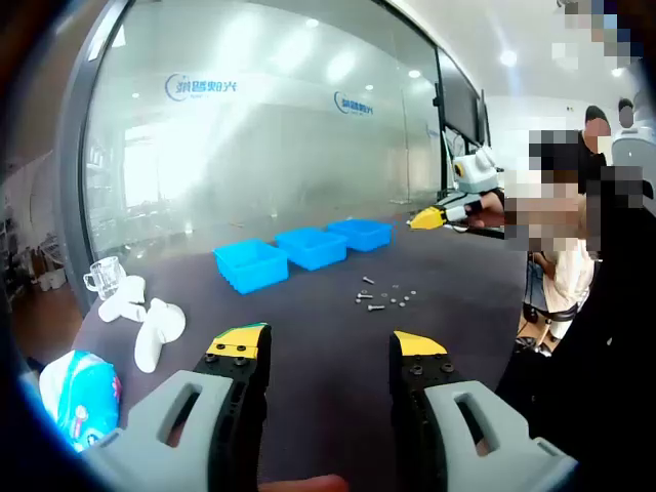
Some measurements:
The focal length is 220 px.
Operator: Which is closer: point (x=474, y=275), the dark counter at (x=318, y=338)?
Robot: dark counter at (x=318, y=338)
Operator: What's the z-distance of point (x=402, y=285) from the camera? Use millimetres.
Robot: 378
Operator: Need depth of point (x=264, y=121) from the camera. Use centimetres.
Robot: 61.7
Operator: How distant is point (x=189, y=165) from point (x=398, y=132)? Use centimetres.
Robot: 103.2
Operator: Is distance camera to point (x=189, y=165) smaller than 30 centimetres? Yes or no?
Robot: no
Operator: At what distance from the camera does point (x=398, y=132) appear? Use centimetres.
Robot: 106.7
